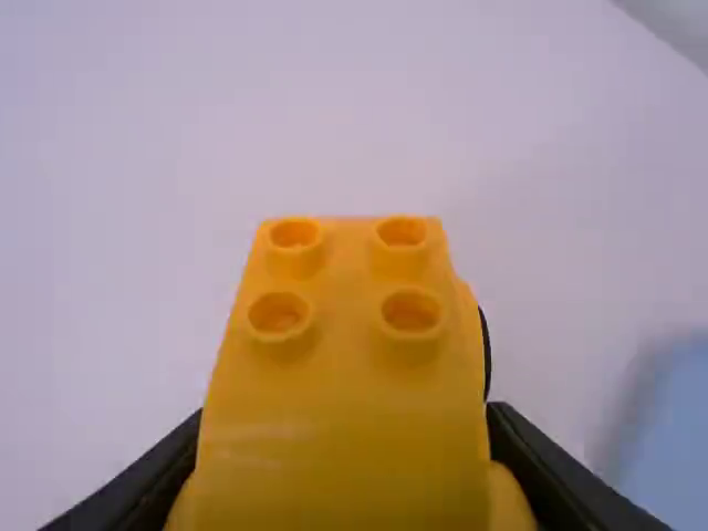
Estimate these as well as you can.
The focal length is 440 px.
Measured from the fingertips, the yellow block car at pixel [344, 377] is 1.5 in away.
